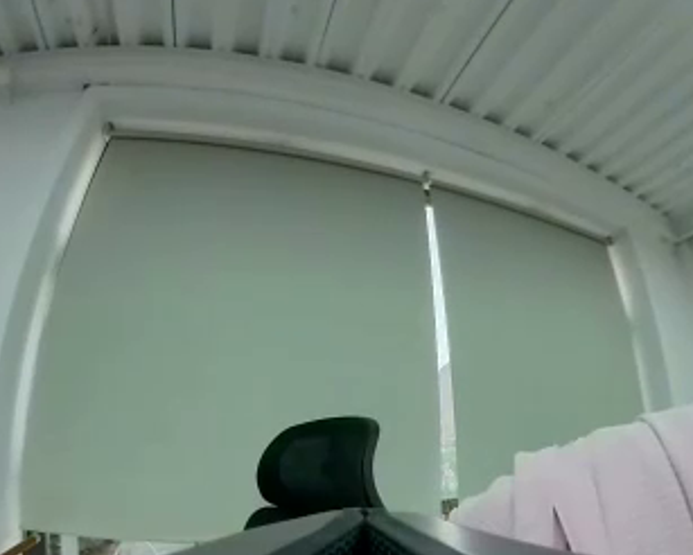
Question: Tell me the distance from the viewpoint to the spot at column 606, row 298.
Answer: Its depth is about 2224 millimetres.

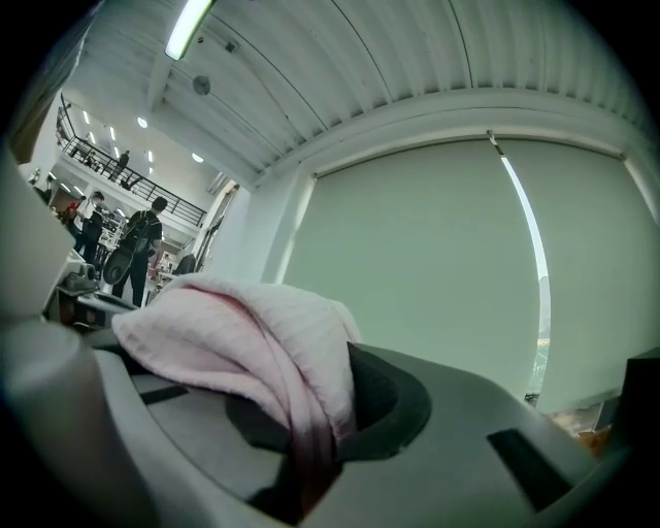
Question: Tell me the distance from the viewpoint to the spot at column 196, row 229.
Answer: Its depth is about 5165 millimetres.

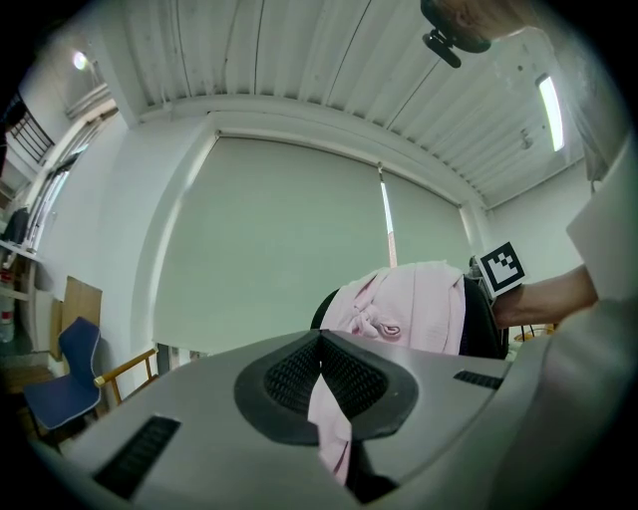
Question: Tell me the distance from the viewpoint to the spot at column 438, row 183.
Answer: Its depth is about 1727 millimetres.

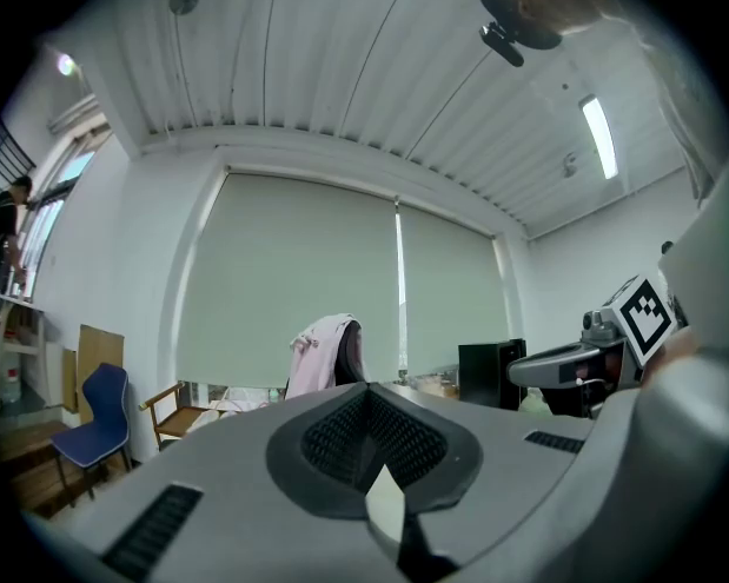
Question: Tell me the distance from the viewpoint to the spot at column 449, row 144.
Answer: Its depth is about 1478 millimetres.

